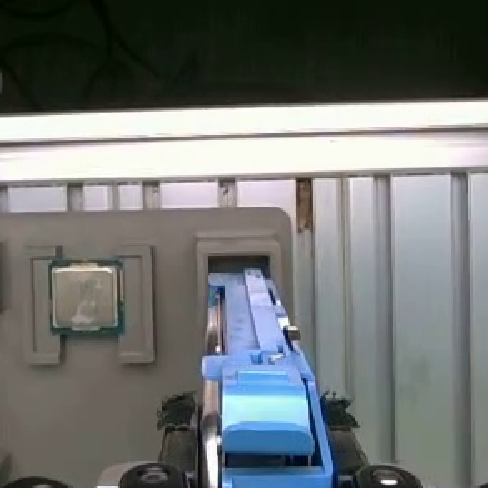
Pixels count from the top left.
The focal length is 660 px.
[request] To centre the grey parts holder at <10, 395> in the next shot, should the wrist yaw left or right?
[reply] left
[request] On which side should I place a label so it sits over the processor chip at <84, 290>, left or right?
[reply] left
